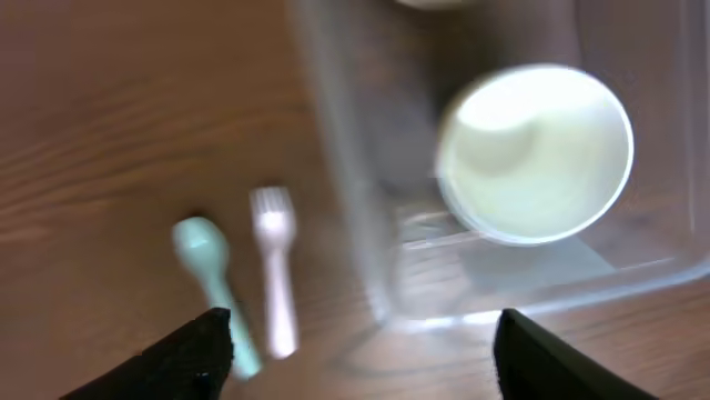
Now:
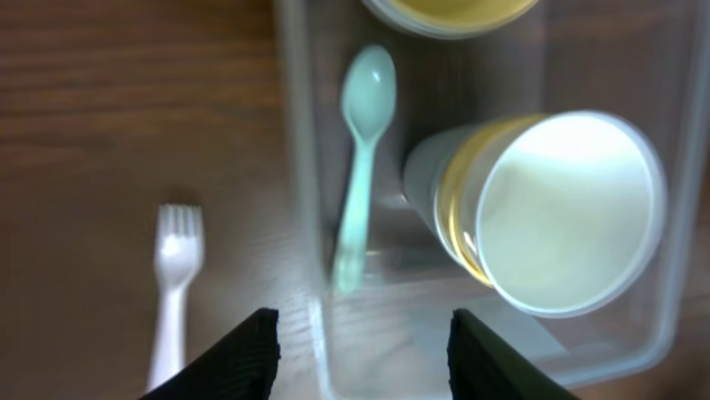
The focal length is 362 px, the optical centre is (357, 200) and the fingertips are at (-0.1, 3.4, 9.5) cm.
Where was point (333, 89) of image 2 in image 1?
[368, 75]
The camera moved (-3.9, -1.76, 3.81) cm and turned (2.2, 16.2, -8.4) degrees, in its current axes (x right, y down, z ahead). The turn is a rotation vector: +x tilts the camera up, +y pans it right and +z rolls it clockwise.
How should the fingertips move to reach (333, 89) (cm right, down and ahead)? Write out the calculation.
Match in image 1: (368, 75)
Lens distortion: small
Corrected for the turn = (368, 75) rotated by (-2.2, -16.2, 8.4) degrees = (282, 83)
Parallax in x = 282 - 333 = -51 px
Pixels from centre = 282 - 357 = -75 px
Depth = (focal length * move right - pixels from centre * move ahead) / parallax = (362 * (-3.9) - (-75) * 3.81) / (-51) = (-1411.8 - (-285.75)) / (-51) = -1126.05 / (-51) = 22.1 cm
Right of the camera = (x - centre x) * depth / focal length = (333 - 357) * 22.1 / 362 = -1.5 cm
Down from the camera = (y - centre y) * depth / focal length = (89 - 200) * 22.1 / 362 = -6.8 cm
From the fingertips = (right, down, depth) - fingertips = (-1.5, -6.8, 22.1) - (-0.1, 3.4, 9.5) = (-1.4, -10.2, 12.6) cm
Between the fingers? no
